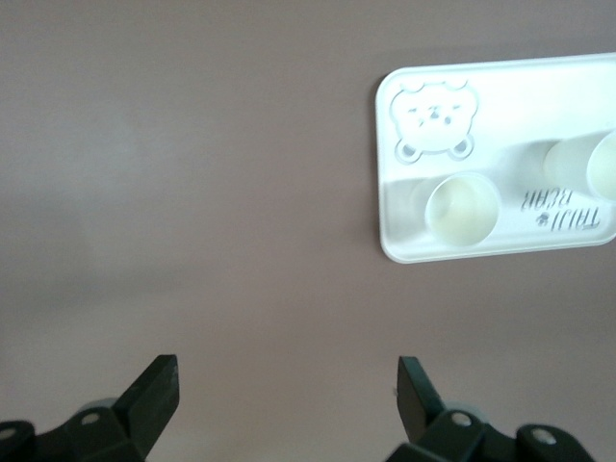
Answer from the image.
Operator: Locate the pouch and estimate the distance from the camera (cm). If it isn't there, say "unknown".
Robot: unknown
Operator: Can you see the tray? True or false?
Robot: True
